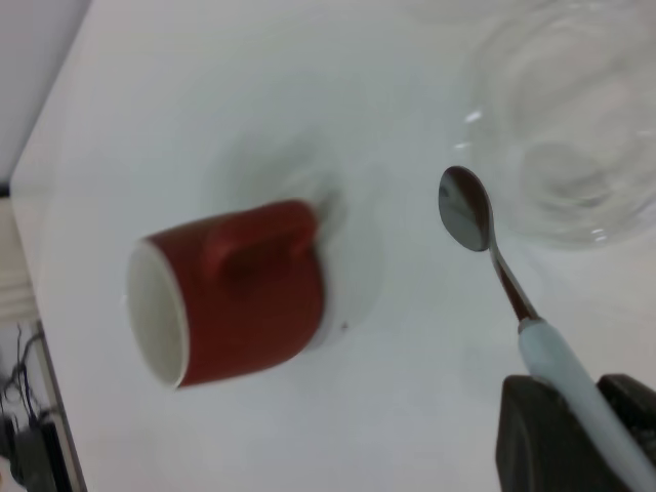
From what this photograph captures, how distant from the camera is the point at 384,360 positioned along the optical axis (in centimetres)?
33.0

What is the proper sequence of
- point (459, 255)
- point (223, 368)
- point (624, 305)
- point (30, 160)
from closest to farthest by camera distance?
point (624, 305), point (459, 255), point (223, 368), point (30, 160)

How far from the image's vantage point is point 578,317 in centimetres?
23.9

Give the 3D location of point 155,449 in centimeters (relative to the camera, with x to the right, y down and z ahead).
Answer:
(-16.9, 20.0, 63.4)

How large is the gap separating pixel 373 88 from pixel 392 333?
12.4 centimetres

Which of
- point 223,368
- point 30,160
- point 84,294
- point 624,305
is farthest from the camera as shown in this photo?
point 30,160

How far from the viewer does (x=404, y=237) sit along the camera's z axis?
11.94 inches

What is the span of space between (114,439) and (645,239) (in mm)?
670

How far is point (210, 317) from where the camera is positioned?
0.31m

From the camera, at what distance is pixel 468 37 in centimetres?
25.8

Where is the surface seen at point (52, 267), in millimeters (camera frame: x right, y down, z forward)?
(-351, 20, 818)

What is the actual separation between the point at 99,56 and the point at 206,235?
0.33 meters

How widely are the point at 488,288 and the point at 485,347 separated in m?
0.03

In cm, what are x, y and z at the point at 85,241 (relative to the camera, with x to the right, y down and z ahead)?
(-26.2, -1.1, 69.3)

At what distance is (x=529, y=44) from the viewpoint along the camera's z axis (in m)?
0.24

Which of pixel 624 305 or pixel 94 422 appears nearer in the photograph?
pixel 624 305

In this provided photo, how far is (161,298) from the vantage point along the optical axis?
34.7 cm

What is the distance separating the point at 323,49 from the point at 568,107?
144 mm

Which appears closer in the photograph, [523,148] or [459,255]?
[523,148]

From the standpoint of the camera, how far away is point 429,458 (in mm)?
316

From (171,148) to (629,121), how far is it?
0.35 meters

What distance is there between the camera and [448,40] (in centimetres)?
26.6

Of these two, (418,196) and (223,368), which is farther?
(223,368)
